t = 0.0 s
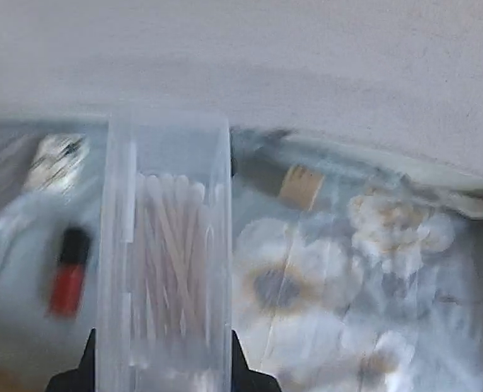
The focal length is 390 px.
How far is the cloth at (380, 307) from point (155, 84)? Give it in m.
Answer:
About 0.282 m
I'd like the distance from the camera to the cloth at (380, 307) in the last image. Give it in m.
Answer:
About 0.302 m
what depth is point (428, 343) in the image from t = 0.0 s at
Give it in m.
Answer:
About 0.287 m
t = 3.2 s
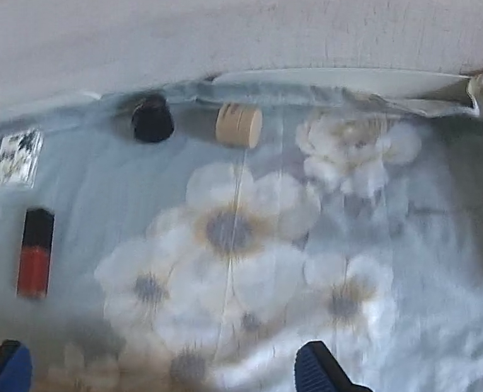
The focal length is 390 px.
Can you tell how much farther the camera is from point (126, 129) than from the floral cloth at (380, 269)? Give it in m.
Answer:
About 0.091 m
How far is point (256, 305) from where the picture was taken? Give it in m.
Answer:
About 0.277 m
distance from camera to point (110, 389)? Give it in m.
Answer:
About 0.262 m
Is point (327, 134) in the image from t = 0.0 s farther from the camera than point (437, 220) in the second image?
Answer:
Yes
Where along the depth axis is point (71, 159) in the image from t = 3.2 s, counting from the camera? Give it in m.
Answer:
About 0.363 m
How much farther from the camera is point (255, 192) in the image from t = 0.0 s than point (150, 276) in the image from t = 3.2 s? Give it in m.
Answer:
0.063 m
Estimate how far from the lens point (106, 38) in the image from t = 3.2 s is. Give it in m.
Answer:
About 0.292 m
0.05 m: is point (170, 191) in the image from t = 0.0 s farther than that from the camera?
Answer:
Yes
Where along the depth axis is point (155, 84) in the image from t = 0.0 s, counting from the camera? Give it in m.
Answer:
About 0.350 m
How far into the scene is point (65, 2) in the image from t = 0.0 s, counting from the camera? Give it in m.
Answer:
About 0.263 m
